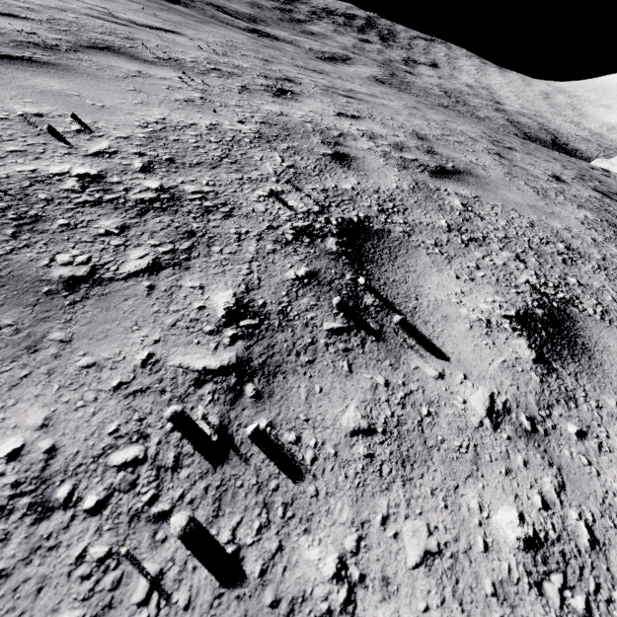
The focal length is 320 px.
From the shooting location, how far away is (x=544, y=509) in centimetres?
86

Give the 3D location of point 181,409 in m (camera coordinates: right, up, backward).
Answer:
(-0.30, -0.24, -0.76)

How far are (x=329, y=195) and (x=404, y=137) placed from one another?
302 cm

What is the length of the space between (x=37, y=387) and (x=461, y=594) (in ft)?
3.52

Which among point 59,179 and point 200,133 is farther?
point 200,133

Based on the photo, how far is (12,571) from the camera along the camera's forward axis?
0.55m

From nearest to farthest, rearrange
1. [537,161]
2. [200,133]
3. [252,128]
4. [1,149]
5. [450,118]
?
[1,149], [200,133], [252,128], [537,161], [450,118]

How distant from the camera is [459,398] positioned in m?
1.08

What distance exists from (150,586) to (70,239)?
1.11 m

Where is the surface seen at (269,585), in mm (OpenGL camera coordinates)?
(-75, -536, -616)

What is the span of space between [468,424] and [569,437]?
1.26ft

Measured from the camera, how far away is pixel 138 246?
1.22 m

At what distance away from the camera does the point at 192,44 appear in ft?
18.6

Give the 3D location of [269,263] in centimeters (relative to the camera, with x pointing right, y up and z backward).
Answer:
(-17, 20, -136)

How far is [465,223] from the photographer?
2333mm

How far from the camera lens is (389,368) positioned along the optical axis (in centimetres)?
110

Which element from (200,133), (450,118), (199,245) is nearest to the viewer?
(199,245)

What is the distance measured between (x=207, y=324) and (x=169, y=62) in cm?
442

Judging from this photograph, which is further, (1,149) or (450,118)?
(450,118)

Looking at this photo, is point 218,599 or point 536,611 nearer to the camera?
point 218,599

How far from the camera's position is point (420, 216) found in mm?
2196

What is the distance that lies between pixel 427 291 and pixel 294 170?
1301 mm

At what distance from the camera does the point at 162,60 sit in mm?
3854
